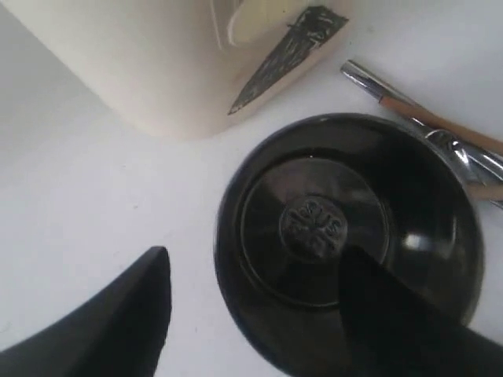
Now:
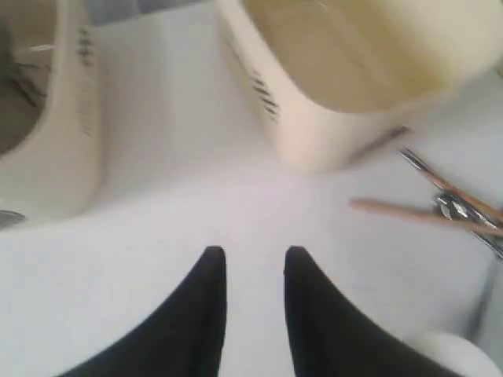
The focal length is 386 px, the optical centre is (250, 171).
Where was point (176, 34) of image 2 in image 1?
out of view
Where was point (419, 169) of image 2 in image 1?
[379, 97]
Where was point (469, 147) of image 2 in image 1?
[458, 44]
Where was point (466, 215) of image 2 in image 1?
[467, 167]
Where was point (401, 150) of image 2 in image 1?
[343, 67]
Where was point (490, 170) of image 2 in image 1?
[497, 78]
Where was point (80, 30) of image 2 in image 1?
out of view
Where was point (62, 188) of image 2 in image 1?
out of view
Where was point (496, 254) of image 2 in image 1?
out of view
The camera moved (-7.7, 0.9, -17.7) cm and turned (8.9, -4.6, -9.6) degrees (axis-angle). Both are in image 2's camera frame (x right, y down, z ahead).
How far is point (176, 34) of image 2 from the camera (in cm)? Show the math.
In image 1: out of view, so can't triangulate
Estimated depth: about 46.7 cm
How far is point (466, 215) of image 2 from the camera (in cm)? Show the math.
In image 1: (467, 167)
Lens distortion: small
Without the rotation = (467, 167) rotated by (-8.9, 4.6, 9.6) degrees = (506, 270)
Disparity in y = 270 - 215 = 55 px
Pixels from centre = 270 - 171 = 99 px
Depth = (focal length * move down - pixels from centre * move ahead) / disparity = (386 * 0.9 - 99 * (-17.7)) / 55 = (347.4 - (-1752.3)) / 55 = 2099.7 / 55 = 38.2 cm
